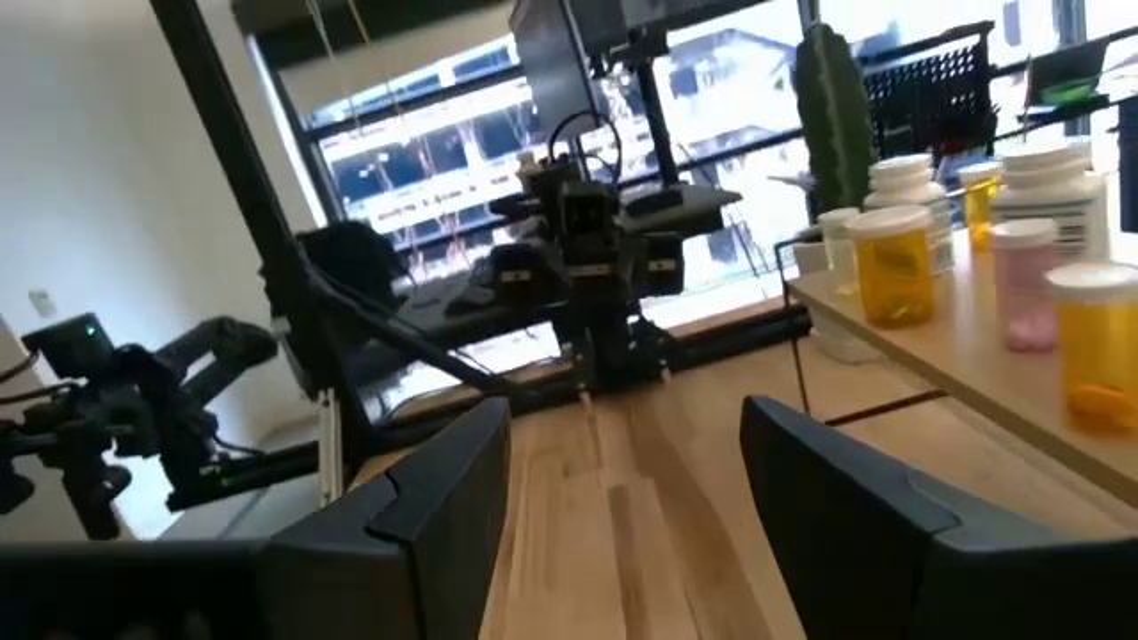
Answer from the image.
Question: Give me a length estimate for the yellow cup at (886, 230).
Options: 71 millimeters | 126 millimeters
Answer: 71 millimeters

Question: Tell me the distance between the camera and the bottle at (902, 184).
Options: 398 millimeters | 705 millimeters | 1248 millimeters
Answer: 398 millimeters

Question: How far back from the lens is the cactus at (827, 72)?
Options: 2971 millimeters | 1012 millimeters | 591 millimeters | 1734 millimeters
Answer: 591 millimeters

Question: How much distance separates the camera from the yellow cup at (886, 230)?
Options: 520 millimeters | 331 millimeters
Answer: 331 millimeters

